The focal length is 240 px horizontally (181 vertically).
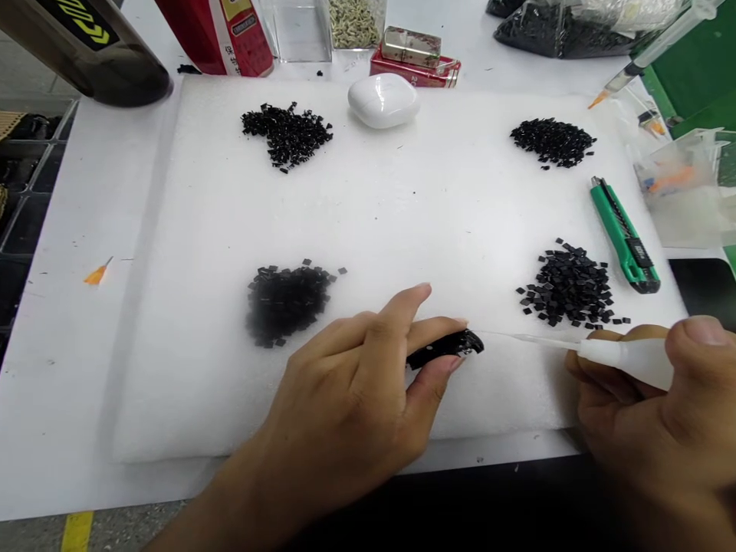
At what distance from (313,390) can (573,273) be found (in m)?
0.209

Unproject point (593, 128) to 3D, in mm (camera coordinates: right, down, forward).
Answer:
(224, -194, 224)

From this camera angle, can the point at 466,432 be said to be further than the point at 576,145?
No

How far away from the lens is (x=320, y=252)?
184 millimetres

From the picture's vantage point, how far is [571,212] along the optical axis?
7.91 inches

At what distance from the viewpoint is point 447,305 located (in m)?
0.176

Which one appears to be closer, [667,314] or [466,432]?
[466,432]

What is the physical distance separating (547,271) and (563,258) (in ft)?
0.074

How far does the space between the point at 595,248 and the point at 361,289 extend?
0.667 feet

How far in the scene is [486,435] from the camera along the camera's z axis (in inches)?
6.19

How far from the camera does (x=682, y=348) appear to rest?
0.308ft

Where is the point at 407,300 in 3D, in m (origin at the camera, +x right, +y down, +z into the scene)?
(0.020, 0.017, 0.123)

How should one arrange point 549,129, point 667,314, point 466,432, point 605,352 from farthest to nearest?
point 549,129, point 667,314, point 466,432, point 605,352

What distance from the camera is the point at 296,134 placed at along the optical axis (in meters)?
0.199

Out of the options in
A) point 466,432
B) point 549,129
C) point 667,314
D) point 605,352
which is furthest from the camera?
point 549,129

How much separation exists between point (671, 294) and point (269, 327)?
1.062ft

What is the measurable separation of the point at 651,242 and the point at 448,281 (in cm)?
19.6

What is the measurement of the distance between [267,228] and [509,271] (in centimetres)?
19.5

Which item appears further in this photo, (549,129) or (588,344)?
(549,129)

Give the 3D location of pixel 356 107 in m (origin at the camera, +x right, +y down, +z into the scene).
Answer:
(-0.010, -0.188, 0.201)

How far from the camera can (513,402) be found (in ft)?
0.533

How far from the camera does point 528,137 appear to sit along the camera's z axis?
0.698 feet

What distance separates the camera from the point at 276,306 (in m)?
0.163
